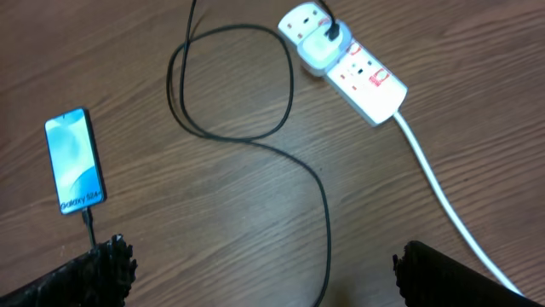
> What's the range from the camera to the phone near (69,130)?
The camera is 44.0 centimetres from the phone near (69,130).
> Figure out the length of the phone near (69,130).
Around 15.6 centimetres long.
